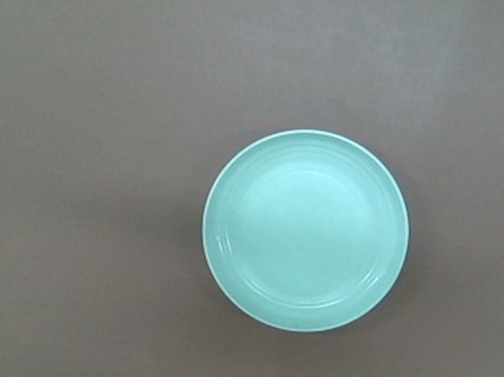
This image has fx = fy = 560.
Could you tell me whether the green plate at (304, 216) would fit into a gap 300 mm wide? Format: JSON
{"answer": true}
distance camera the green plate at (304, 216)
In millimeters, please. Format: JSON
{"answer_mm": 549}
